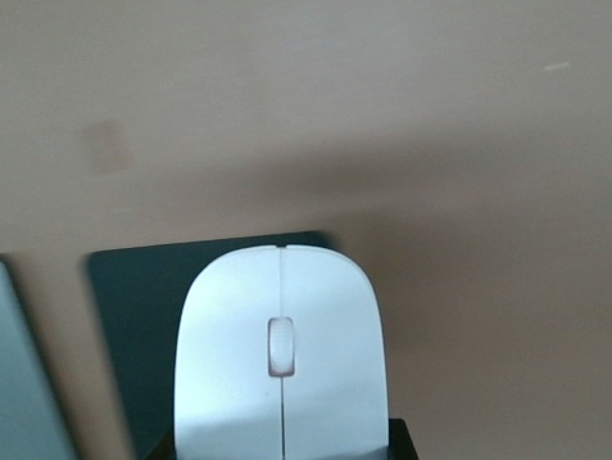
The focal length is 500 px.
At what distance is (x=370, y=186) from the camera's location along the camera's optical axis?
0.301 metres

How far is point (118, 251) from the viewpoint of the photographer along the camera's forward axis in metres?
0.319

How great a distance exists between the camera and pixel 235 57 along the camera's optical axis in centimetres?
28.8

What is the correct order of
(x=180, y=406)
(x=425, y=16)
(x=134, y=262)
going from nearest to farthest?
(x=180, y=406) < (x=425, y=16) < (x=134, y=262)

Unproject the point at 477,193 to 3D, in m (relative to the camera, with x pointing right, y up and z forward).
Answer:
(0.104, 0.022, 0.298)

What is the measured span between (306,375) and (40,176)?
249mm

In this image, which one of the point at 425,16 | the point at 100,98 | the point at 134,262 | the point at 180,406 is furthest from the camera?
the point at 134,262

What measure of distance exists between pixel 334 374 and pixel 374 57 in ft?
0.661

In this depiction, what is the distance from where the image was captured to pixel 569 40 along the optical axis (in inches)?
10.83

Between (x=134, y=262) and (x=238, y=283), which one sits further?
(x=134, y=262)

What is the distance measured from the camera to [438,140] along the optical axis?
29.2cm

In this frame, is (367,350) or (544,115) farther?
(544,115)

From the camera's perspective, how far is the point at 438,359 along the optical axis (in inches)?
12.85

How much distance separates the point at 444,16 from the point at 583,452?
1.008ft

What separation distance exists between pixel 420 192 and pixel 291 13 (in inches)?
4.93

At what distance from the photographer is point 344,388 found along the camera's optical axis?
14.0 cm

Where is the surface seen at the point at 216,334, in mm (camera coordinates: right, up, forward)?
(-26, -30, 143)

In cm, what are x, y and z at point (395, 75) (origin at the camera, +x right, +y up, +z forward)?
(5.1, 8.8, 28.5)

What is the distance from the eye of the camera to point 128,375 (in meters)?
0.341

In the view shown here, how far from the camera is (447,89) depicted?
0.936 feet

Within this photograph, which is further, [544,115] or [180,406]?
[544,115]

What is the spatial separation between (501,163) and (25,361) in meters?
0.332

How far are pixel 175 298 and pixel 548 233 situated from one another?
0.787ft
